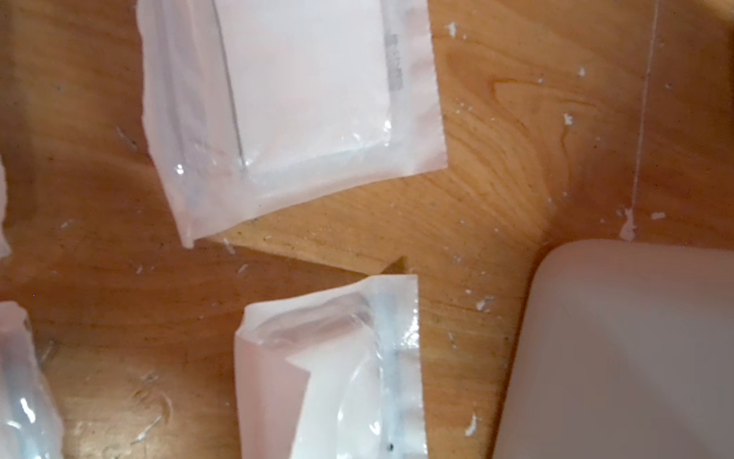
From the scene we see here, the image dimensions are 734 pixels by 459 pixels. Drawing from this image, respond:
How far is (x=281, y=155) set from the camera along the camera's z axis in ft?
0.425

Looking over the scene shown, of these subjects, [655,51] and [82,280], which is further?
[655,51]

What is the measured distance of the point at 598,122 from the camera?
0.698 ft

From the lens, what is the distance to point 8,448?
0.092 metres

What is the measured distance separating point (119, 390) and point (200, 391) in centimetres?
2.3

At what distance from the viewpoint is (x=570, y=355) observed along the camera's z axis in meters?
0.177

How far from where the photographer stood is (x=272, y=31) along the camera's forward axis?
0.415 feet

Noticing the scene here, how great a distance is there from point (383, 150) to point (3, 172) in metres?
0.104

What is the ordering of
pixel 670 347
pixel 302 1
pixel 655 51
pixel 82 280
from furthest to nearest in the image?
pixel 655 51 > pixel 670 347 > pixel 302 1 > pixel 82 280

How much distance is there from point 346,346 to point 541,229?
0.318 feet

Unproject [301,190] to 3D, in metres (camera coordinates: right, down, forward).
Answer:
(-0.020, -0.011, 0.133)

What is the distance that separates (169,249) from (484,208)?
114 millimetres

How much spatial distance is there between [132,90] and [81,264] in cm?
4.4

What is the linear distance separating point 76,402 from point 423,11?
14.7cm

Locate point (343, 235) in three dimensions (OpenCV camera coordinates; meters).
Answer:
(-0.009, 0.002, 0.150)

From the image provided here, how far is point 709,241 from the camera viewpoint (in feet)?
0.873

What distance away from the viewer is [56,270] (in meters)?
0.102

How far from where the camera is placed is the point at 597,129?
21.3 centimetres

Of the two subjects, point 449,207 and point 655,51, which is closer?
point 449,207

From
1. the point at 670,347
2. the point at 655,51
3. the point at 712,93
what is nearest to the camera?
the point at 670,347

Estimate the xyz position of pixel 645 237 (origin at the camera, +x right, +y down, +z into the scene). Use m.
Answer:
(0.117, 0.003, 0.237)

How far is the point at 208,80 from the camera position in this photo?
114 millimetres

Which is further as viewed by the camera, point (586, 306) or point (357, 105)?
point (586, 306)
